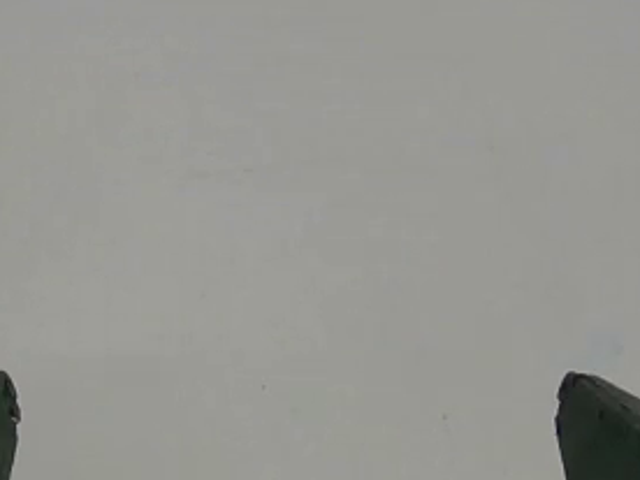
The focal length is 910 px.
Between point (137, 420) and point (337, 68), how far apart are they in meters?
0.25

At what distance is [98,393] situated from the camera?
0.42 m

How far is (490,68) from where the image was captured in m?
0.58

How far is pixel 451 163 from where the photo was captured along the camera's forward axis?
53.4 centimetres

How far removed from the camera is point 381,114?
54.3cm

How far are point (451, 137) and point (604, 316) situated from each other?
136mm

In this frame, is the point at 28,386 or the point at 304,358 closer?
the point at 28,386

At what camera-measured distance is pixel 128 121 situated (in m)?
0.50

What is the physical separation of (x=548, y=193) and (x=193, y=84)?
21.5cm

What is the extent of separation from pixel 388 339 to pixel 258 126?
14.5cm

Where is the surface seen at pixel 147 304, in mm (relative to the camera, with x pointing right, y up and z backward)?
(-85, -32, -445)

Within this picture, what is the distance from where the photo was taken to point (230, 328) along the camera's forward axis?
449 mm

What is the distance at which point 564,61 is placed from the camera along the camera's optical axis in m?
0.60

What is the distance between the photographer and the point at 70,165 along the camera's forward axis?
0.48 metres

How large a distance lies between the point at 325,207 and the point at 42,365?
17.2 centimetres

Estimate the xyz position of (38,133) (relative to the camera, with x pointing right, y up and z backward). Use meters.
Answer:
(-0.151, 0.057, -0.485)

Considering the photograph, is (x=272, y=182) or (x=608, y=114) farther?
(x=608, y=114)

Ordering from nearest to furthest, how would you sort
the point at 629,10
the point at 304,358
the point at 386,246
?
1. the point at 304,358
2. the point at 386,246
3. the point at 629,10

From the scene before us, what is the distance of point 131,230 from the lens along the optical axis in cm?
46.6

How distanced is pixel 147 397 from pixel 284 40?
9.65 inches

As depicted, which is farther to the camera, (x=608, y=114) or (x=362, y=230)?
(x=608, y=114)

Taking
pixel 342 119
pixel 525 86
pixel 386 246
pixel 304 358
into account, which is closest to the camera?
pixel 304 358

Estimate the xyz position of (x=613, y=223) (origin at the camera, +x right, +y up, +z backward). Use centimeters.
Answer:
(17.1, 0.9, -53.6)
